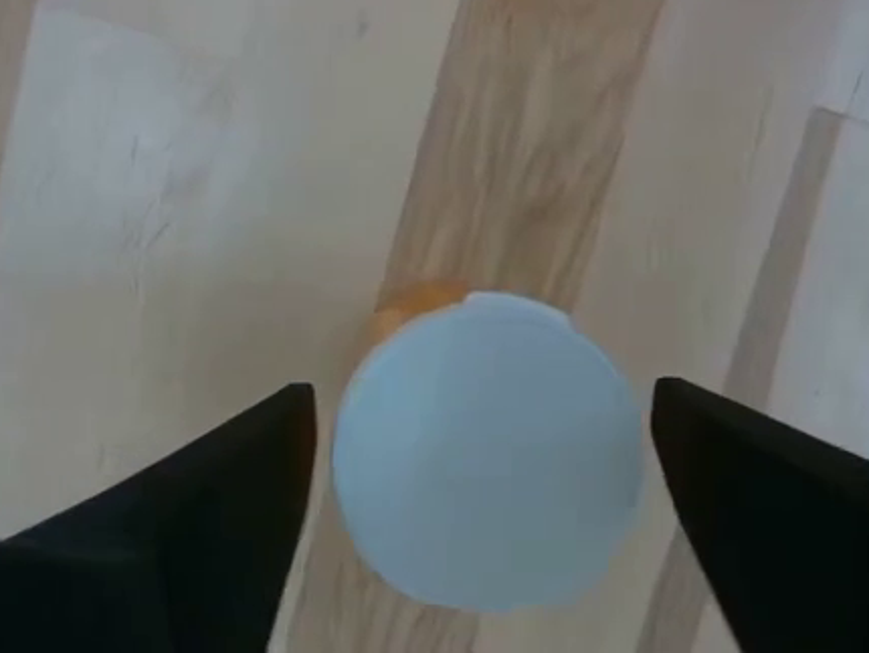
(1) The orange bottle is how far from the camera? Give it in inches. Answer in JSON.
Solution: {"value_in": 3.5}
